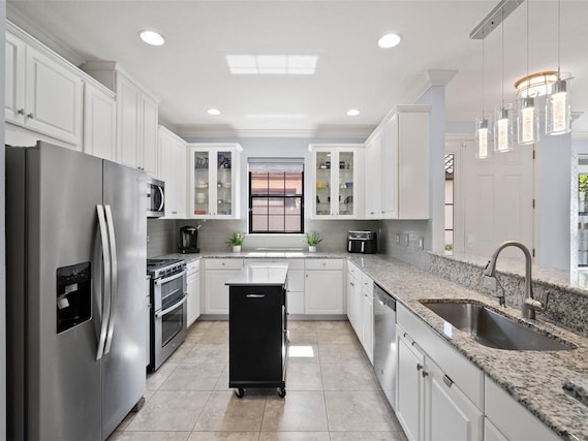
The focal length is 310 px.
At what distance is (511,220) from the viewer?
374 cm

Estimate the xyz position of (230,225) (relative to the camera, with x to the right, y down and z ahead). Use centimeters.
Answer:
(-97, 8, 472)

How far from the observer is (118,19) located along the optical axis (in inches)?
82.2

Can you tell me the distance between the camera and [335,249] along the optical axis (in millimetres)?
4709

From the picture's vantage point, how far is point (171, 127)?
4455 millimetres

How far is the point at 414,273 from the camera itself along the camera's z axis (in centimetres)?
279

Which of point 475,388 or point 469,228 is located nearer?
point 475,388

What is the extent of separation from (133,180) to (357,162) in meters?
3.02

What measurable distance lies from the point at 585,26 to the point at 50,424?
155 inches

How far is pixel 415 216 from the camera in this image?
289 cm

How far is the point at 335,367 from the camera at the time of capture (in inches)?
112

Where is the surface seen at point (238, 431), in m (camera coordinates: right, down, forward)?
(-0.36, 1.37, 2.00)

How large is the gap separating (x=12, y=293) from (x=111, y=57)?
6.85 ft

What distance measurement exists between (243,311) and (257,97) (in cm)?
228

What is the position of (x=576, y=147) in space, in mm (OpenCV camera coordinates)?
(4367, -1136, 4624)

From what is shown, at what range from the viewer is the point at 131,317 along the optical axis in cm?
208

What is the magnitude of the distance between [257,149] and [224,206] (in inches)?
40.5

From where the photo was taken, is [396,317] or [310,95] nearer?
[396,317]

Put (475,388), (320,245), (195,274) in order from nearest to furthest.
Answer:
(475,388)
(195,274)
(320,245)

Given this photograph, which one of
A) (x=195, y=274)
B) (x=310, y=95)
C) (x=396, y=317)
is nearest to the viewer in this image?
(x=396, y=317)

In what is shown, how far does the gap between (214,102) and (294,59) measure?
4.38ft

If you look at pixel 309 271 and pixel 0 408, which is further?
pixel 309 271

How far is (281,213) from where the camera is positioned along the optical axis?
15.8 feet
